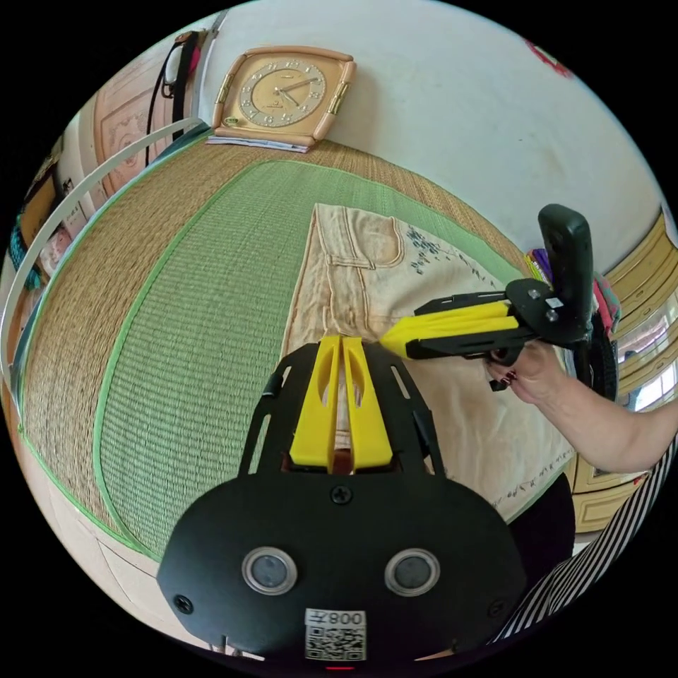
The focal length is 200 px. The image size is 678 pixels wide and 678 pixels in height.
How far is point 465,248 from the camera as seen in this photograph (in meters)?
0.453

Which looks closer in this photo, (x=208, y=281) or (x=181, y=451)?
(x=181, y=451)

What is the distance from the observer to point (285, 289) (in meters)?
0.239

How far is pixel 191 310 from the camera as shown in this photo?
191mm

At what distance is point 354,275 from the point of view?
275 millimetres

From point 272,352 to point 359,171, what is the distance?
57.2 centimetres

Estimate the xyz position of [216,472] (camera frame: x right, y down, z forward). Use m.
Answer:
(-0.121, 0.119, 0.143)

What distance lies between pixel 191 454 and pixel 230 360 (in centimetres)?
10.5

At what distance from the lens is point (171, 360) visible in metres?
0.165

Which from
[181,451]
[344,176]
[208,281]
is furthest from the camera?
[344,176]

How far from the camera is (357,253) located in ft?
0.961

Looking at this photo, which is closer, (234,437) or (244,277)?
(234,437)

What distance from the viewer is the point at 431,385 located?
242mm

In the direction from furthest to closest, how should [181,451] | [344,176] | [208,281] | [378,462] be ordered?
[344,176] → [208,281] → [181,451] → [378,462]

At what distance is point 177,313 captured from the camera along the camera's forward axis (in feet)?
0.601

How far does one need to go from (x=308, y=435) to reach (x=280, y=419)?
13 mm

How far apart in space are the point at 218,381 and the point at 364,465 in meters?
0.177

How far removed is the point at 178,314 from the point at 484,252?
30.00 inches

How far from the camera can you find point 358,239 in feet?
1.008

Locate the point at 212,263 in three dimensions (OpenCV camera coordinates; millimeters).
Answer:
(-174, -110, 219)

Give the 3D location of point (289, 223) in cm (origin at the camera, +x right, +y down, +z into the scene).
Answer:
(-8.8, -20.1, 28.5)

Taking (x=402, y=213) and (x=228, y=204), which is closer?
(x=228, y=204)

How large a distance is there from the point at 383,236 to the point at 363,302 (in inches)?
6.42
